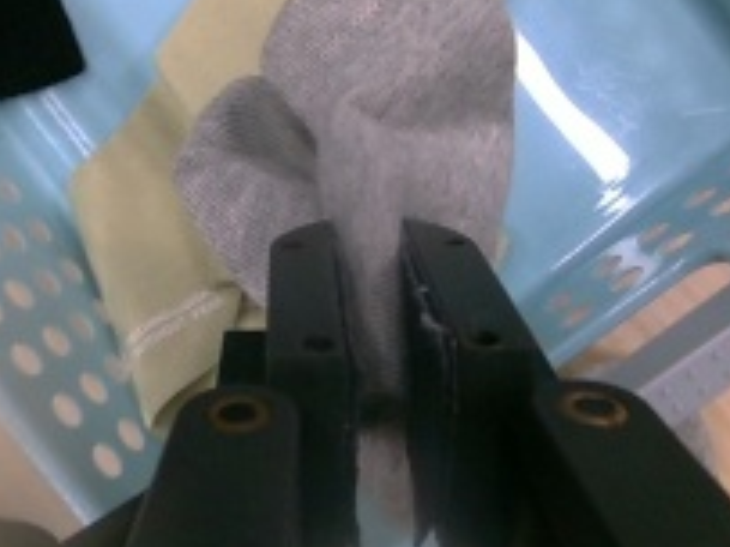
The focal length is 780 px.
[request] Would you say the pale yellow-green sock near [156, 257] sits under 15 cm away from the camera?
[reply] No.
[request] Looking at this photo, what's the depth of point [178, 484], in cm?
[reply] 6.3 cm.
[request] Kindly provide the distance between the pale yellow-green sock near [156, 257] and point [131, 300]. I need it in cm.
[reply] 1.5 cm.
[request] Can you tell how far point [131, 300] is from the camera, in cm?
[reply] 21.2 cm.
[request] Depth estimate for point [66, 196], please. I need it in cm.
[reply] 23.4 cm.
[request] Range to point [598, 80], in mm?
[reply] 228 mm.
